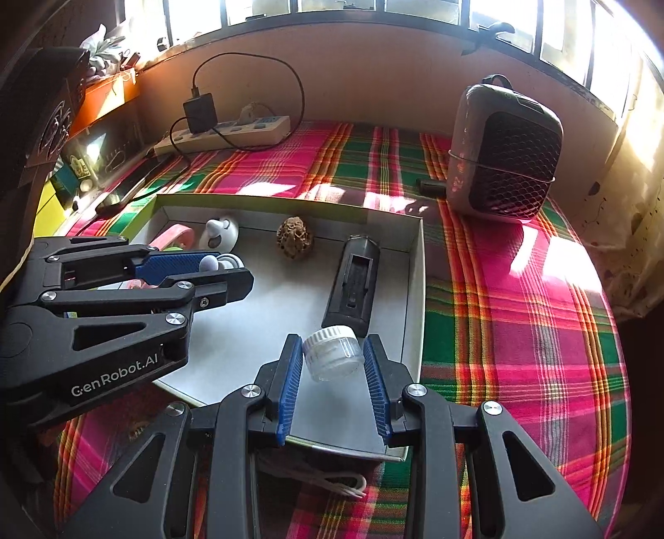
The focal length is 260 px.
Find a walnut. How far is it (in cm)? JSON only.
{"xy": [294, 236], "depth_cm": 16.4}
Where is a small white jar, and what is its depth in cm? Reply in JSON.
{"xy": [333, 352], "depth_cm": 10.8}
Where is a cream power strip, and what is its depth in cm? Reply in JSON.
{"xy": [264, 132], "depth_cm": 31.3}
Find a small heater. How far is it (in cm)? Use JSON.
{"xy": [508, 139], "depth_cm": 14.5}
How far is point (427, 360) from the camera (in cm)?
13.9
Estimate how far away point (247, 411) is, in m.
0.07
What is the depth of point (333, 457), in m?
0.11
